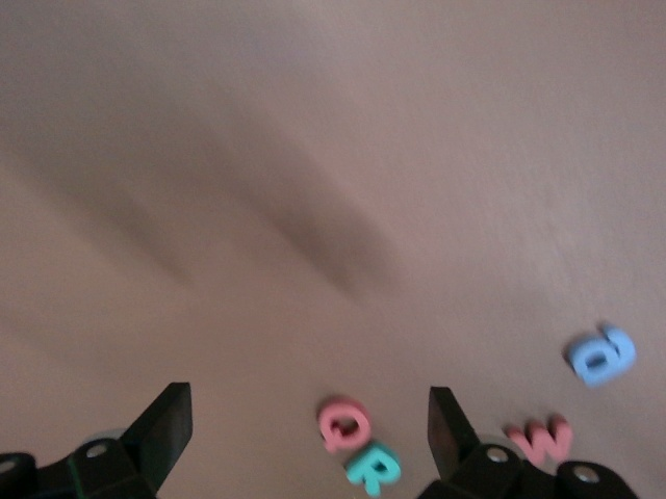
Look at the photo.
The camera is 21.6 cm above the table.
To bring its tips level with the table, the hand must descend 8.1 cm.
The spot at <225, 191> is 0.0 cm above the table.
